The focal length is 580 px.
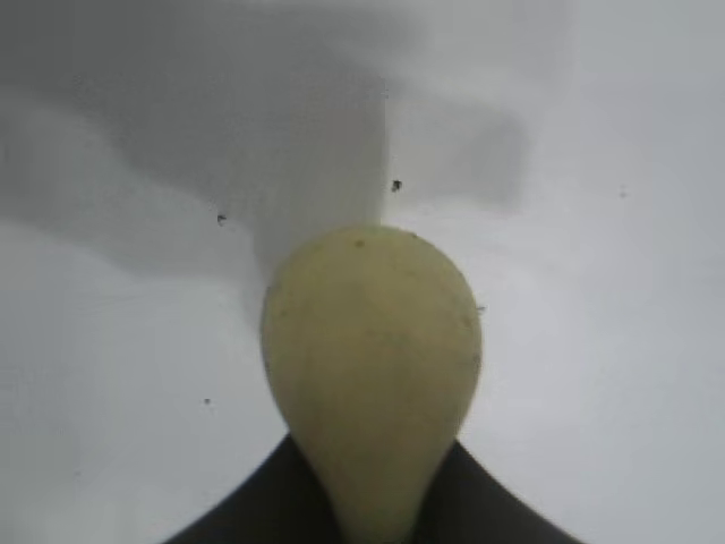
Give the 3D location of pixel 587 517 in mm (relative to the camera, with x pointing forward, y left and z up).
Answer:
(186, -70, -82)

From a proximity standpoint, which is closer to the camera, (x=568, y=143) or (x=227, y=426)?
(x=568, y=143)

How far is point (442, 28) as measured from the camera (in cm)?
13.4

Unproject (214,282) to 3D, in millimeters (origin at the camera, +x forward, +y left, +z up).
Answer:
(155, 40, -6)

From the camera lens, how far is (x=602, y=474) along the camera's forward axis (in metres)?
0.18

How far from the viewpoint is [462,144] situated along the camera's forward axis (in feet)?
0.47

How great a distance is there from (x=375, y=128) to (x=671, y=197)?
0.255 ft

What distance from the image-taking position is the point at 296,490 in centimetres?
7.5

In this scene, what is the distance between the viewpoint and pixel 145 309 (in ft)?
0.52

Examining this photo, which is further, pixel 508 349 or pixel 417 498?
pixel 508 349

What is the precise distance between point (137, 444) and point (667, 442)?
15.9 cm

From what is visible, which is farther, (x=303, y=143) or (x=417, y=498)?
(x=303, y=143)

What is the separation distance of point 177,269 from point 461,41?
9.1cm

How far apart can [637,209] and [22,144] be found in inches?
6.06

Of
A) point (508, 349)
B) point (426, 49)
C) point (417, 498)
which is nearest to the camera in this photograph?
point (417, 498)

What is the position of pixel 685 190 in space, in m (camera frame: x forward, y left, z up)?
(0.149, -0.081, 0.017)

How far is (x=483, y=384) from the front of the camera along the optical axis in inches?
6.64

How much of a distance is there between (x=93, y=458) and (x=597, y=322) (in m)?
0.15

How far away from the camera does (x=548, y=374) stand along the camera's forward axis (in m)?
0.17

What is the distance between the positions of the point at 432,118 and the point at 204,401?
102mm

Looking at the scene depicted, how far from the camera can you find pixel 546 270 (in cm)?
15.6

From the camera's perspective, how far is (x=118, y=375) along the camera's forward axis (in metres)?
0.17

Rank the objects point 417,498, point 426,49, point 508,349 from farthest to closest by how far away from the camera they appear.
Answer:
1. point 508,349
2. point 426,49
3. point 417,498
